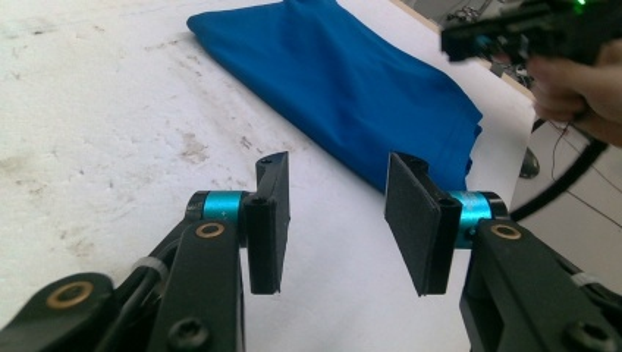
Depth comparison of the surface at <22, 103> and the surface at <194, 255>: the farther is the surface at <22, 103>.
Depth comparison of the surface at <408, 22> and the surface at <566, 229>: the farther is the surface at <566, 229>.
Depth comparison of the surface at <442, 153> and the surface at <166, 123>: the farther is the surface at <442, 153>.
